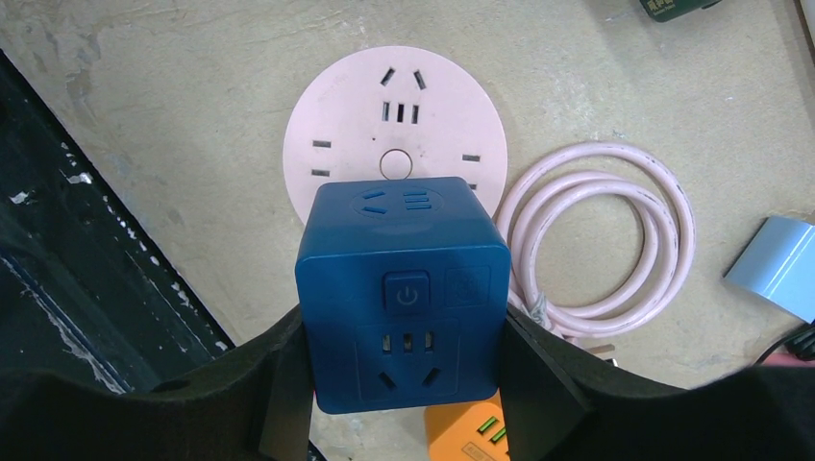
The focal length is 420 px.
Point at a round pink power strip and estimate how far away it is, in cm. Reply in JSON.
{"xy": [394, 119], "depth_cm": 18.6}
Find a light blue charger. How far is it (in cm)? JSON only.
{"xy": [774, 268], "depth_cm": 21.0}
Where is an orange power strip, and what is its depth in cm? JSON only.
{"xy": [465, 427], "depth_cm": 21.8}
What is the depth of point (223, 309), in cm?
22.9
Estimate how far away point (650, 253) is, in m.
0.227
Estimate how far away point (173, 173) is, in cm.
21.0
